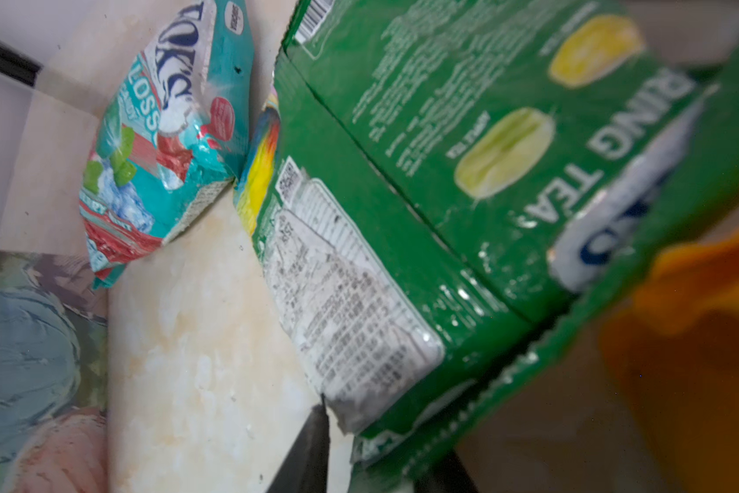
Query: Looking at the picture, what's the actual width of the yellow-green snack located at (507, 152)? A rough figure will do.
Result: 0.01 metres
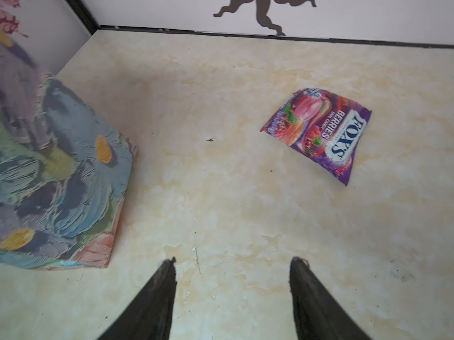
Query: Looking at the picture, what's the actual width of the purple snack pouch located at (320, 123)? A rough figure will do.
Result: 0.13 metres
